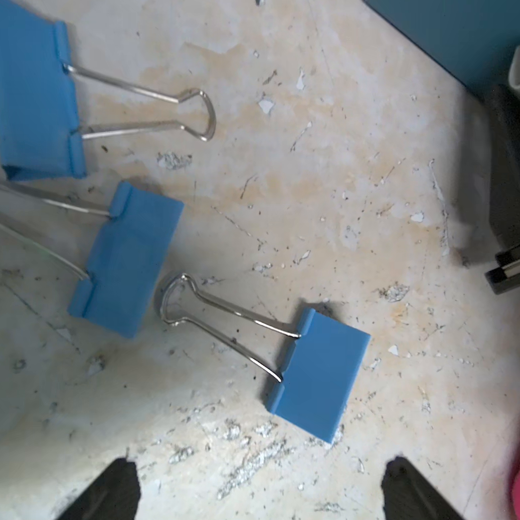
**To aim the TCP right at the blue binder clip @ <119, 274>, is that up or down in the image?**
up

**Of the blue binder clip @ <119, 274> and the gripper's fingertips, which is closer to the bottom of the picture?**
the gripper's fingertips

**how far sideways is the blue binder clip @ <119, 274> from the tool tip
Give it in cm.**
5.5 centimeters to the left

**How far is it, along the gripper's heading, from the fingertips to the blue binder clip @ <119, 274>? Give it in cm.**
5.0 centimeters

